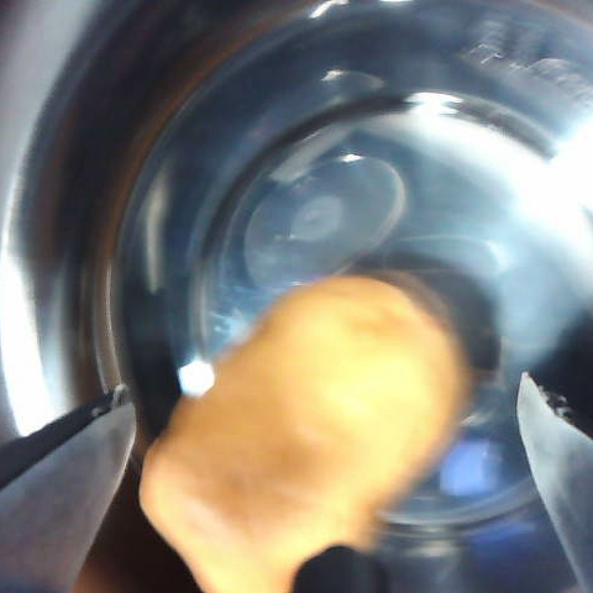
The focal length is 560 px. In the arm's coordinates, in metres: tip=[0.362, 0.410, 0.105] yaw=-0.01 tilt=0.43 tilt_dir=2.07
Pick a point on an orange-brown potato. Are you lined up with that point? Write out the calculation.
Orange-brown potato: at (308, 420)
Going straight down, the gripper lands at: (330, 402)
Offset right in the image ≈ -0.002 m
Offset up in the image ≈ -0.001 m
Image right, in the arm's axes = (cos(yaw), sin(yaw)) = (cos(-0.01), sin(-0.01)) = (1.000, -0.010)
Image up, in the arm's axes = (-sin(yaw), cos(yaw)) = (0.010, 1.000)
Move = offset right × image right + offset up × image up = -0.002 × (1.000, -0.010) + (-0.001) × (0.010, 1.000) = (-0.002, -0.001) m
Target = tip + move = (0.362, 0.410) + (-0.002, -0.001) = (0.360, 0.409) m
Distance to move = √((-0.002)² + (-0.001)²) = 0.002 m
Lined up (within 0.02 m)? 0.002 < 0.02, so yes
